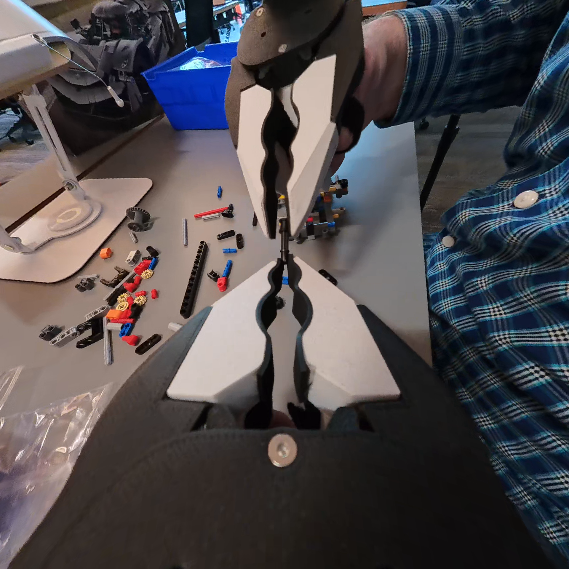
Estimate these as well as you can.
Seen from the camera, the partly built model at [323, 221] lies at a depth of 28.3 centimeters.
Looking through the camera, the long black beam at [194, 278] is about 25.5 centimeters away.
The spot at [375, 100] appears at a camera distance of 20.9 centimeters.
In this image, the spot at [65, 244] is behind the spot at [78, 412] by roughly 13.4 centimeters.
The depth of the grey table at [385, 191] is 31.8 centimeters.
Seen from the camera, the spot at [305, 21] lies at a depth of 14.1 centimeters.
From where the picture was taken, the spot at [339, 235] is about 27.8 centimeters away.
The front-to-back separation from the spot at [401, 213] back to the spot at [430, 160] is 135.4 centimeters.
